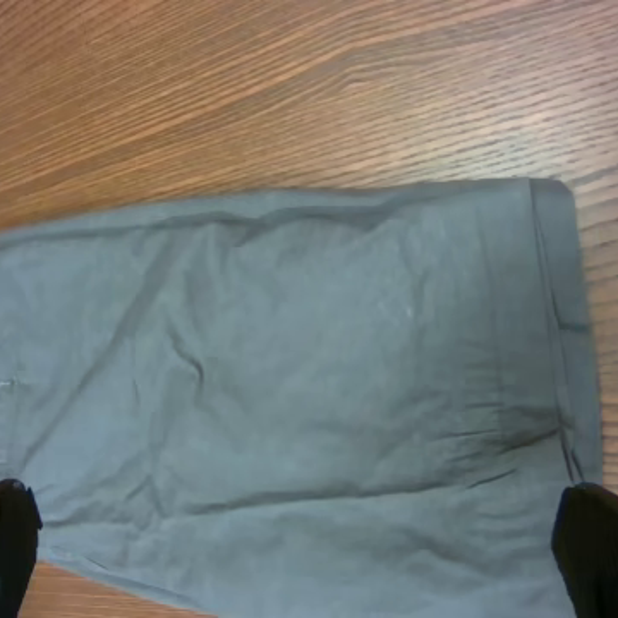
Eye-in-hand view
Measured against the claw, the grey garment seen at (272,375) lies left.
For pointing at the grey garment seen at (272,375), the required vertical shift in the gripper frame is down.
